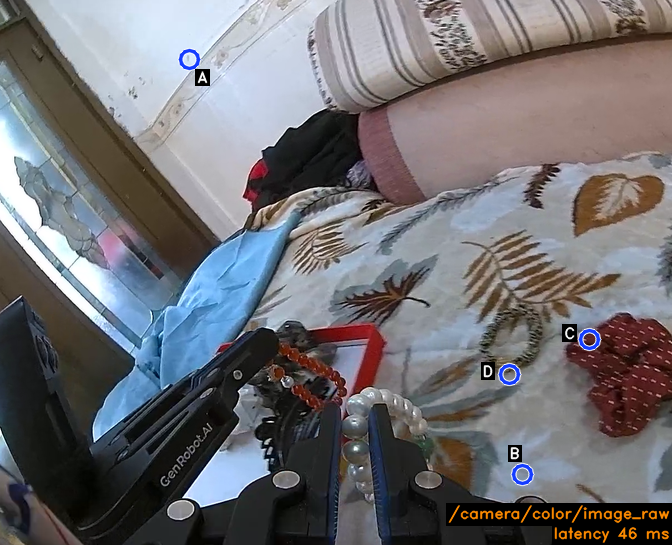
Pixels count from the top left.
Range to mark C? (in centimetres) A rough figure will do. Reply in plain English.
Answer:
Estimated at 19 cm.
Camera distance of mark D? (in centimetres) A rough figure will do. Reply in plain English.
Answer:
That's 24 cm.
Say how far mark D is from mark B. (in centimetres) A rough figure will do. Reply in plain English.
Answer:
9 cm or so.
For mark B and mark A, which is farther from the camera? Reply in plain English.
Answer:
Mark A is further away.
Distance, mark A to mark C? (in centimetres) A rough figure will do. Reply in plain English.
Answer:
Straight line: 124 cm.
